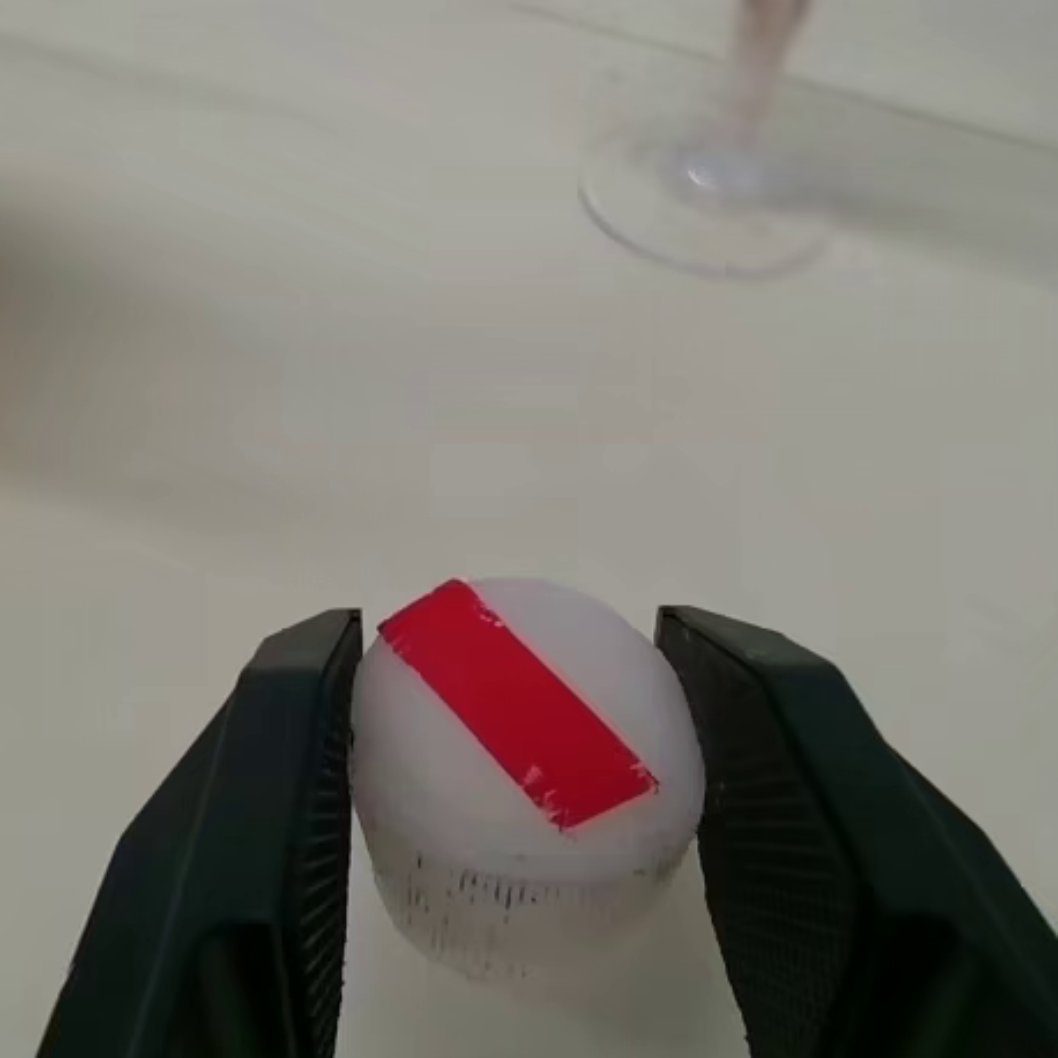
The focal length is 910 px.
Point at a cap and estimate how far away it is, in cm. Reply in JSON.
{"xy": [523, 775], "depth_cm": 7.6}
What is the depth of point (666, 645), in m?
0.10
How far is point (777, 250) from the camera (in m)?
0.26
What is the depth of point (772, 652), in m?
0.08
